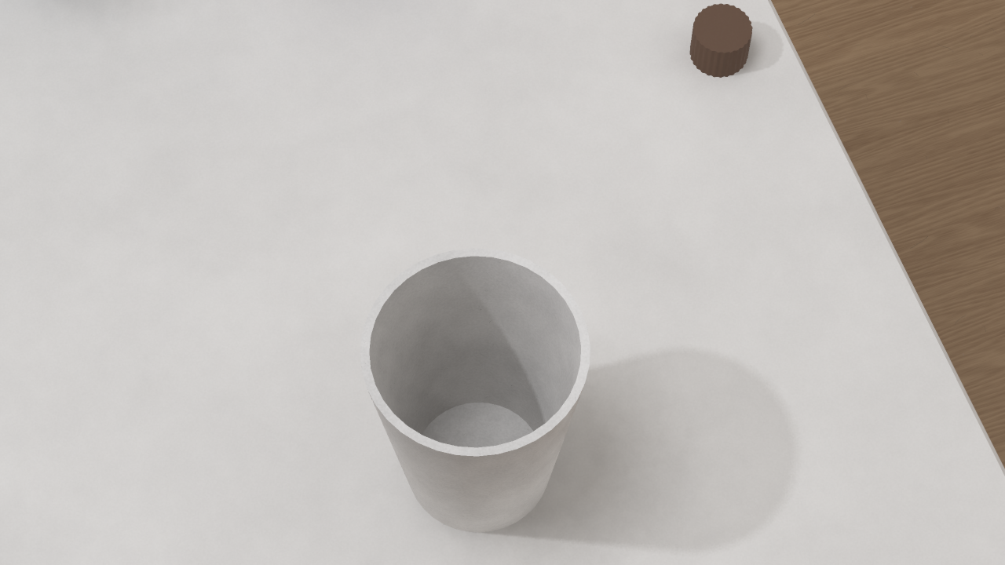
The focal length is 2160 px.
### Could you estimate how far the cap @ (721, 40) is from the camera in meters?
0.855 m

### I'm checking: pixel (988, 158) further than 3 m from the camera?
Nope

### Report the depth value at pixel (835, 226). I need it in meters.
0.838 m

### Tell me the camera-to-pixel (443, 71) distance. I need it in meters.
0.870 m

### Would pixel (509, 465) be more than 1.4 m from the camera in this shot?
Nope

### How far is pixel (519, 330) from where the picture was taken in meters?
0.751 m

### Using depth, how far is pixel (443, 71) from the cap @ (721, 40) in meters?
0.112 m

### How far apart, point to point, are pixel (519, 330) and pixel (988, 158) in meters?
0.960 m

